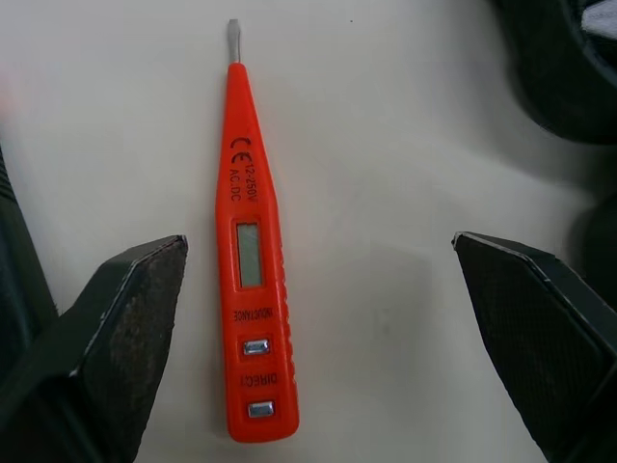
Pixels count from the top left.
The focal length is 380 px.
What would a ruler say the slim orange plastic voltage-tester screwdriver is, lengthwise? In cm, please. No need to be exact.
Answer:
Around 11 centimeters
